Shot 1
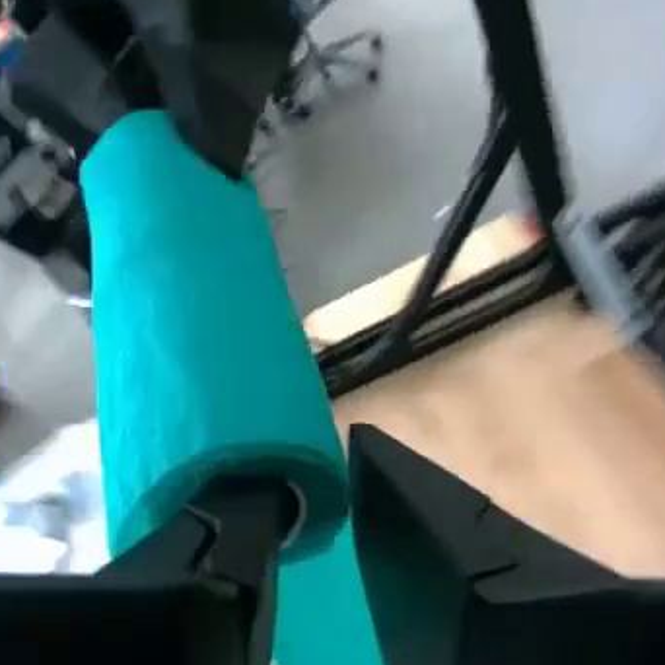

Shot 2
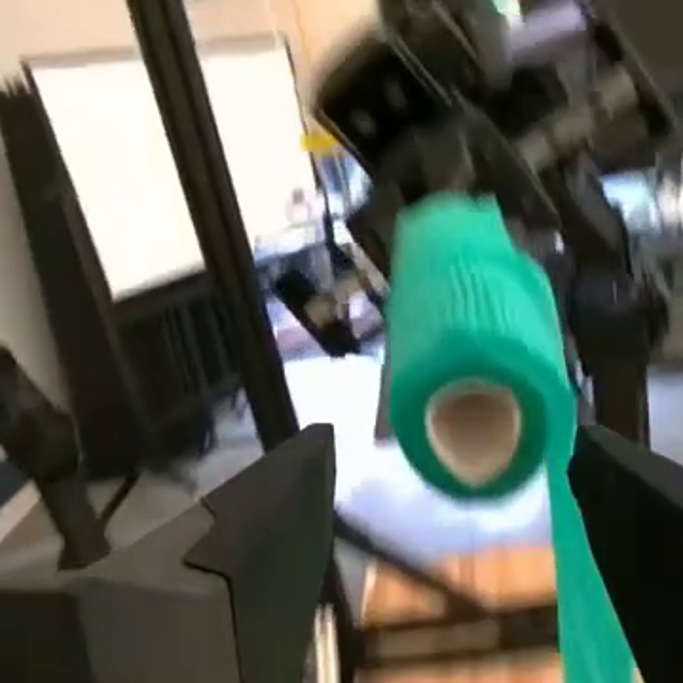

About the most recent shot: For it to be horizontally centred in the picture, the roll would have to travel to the left.
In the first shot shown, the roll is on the left.
